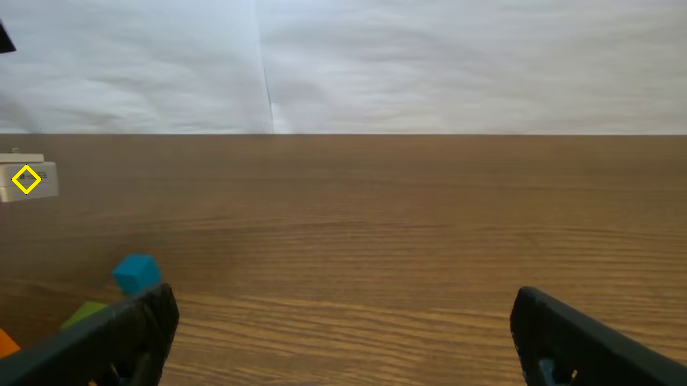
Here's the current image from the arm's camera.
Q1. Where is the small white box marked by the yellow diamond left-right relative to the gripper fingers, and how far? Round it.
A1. 0.20 meters left

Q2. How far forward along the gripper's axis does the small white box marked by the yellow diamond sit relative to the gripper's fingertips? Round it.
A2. 0.12 meters

